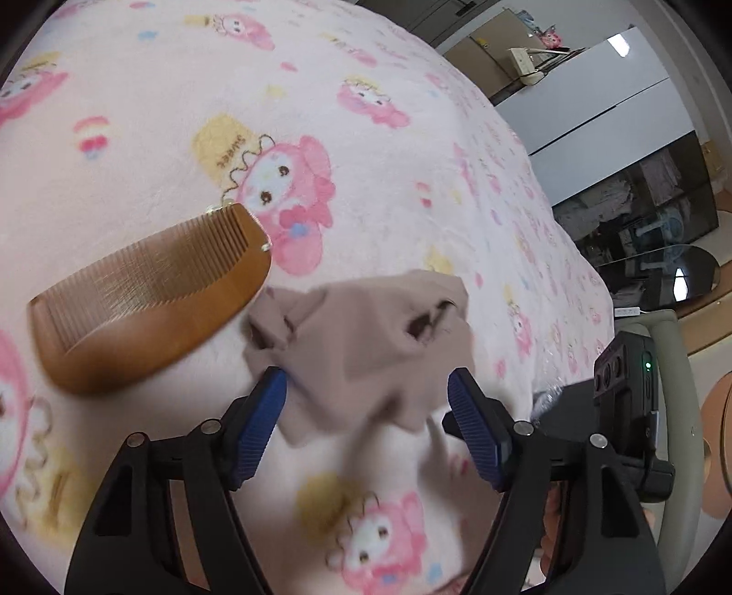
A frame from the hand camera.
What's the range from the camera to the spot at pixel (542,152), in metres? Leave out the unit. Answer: 1.368
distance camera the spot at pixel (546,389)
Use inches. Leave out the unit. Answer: 13.5
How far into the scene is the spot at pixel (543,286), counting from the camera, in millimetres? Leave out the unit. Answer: 475
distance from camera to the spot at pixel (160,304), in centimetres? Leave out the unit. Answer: 8.7
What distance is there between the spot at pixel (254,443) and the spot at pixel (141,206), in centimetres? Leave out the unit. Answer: 10.3
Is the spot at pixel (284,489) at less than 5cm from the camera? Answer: no
